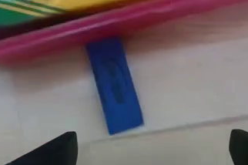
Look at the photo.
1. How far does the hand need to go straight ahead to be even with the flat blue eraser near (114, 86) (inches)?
1.2
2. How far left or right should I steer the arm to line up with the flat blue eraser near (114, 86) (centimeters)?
left: 1.8
